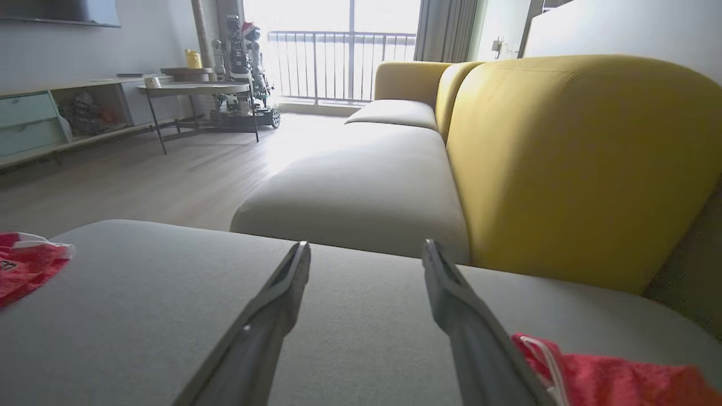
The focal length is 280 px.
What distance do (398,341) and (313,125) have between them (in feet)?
9.428

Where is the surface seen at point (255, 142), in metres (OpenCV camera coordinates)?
(-0.882, -0.513, 2.342)

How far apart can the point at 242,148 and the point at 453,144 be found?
169.4 cm

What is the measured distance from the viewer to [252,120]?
266.2 centimetres

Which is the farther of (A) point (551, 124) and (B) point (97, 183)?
(B) point (97, 183)

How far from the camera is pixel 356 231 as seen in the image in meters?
0.612

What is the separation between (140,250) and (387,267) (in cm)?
39.1

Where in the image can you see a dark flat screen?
(62, 11)

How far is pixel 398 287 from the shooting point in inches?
14.83

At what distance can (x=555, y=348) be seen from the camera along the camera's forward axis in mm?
251

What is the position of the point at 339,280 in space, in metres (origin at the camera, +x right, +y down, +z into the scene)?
(-0.029, 0.105, 0.384)

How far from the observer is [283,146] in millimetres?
2254

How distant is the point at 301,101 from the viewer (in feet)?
11.658

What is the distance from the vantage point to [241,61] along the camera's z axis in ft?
8.105

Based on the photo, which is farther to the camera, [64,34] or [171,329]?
[64,34]

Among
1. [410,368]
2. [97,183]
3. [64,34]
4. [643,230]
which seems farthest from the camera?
[64,34]

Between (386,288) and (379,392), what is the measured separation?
13.8cm

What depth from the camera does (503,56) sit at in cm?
163.8
